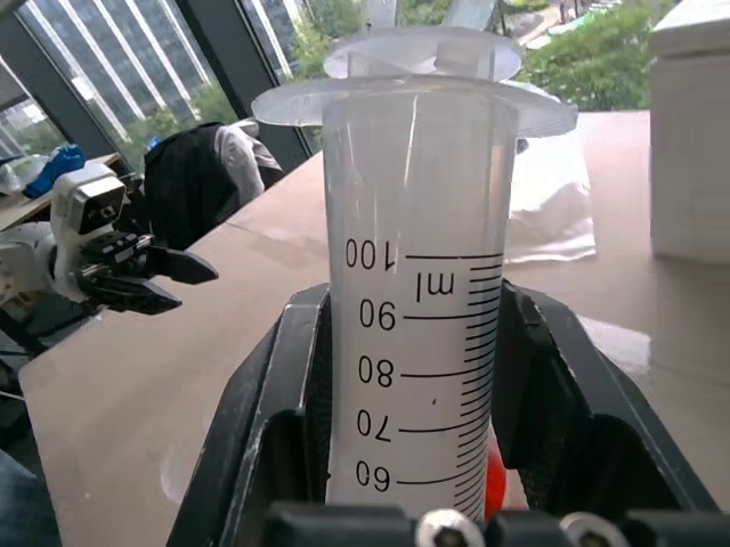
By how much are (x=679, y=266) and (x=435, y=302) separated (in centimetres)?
35.1

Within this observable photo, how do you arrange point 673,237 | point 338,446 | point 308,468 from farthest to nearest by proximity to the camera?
point 673,237 → point 338,446 → point 308,468

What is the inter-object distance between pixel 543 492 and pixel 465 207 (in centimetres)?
4.5

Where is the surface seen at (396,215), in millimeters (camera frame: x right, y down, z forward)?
(6, -9, 73)

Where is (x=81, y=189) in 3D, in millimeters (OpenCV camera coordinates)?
(-211, -63, 340)

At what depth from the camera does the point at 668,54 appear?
0.30 meters

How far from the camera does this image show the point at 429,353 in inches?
2.99

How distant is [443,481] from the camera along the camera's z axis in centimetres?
8.2

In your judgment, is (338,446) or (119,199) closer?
(338,446)

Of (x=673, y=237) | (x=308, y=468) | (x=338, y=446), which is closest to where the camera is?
(x=308, y=468)

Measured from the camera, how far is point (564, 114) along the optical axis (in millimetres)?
80

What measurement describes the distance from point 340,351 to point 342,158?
34mm

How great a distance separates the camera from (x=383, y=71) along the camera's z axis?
0.260ft

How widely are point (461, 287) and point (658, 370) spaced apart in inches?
10.97

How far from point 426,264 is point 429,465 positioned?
0.04m

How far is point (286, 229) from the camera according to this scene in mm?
627

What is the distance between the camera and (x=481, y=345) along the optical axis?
0.08m

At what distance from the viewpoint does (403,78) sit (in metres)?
0.07

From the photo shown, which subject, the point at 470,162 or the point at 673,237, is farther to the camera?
the point at 673,237

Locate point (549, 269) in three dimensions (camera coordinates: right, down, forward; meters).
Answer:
(0.163, -0.003, 0.384)

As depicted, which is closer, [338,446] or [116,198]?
[338,446]

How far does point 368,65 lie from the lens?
7.9 cm
